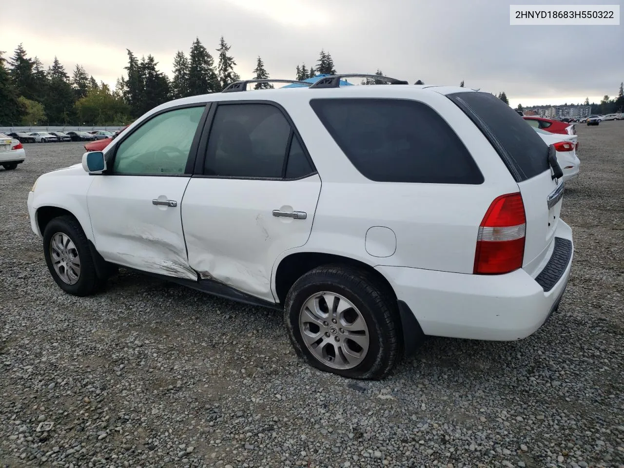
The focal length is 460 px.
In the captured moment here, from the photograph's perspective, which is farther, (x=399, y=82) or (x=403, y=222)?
(x=399, y=82)

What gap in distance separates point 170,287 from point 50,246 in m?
1.18

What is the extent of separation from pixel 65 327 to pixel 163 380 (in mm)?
1303

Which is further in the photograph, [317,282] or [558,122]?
[558,122]

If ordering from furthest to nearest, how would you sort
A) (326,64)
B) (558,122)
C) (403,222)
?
(326,64)
(558,122)
(403,222)

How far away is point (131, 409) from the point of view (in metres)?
2.71

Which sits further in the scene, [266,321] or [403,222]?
[266,321]

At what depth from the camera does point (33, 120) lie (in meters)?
73.2

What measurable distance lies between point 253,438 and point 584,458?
5.41ft

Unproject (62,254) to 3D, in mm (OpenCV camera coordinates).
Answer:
(-2342, 195, 4344)

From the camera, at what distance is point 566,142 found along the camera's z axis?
884cm

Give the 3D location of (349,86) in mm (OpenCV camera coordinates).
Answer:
(241, -939, 2945)

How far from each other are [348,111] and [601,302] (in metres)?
2.91

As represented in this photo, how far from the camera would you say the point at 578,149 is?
20.9 metres

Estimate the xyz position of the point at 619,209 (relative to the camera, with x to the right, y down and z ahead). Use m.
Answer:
(5.26, -0.42, 7.91)

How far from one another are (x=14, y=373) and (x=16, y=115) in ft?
255

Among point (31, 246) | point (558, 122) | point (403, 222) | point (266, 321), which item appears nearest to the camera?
point (403, 222)

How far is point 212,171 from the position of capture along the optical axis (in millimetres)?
3316

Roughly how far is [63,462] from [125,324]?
1.56m

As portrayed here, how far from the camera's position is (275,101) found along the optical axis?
3082 millimetres

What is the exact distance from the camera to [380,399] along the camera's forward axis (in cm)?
275

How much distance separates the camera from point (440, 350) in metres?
3.29

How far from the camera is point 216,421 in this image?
2.60m
